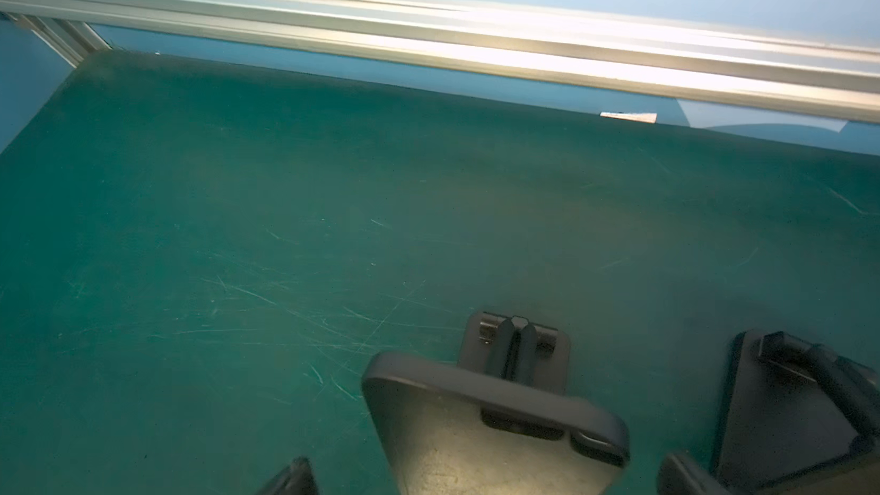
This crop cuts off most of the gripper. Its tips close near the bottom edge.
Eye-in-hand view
Prompt: What depth would a depth sensor at the camera report for the back rail at pixel (519,50)?
Response: around 254 mm

Prompt: can u tell if the back rail at pixel (519,50) is left or right of gripper
Response: right

Prompt: The gripper tips — how far from the phone at pixel (463,451)?
Response: around 14 mm

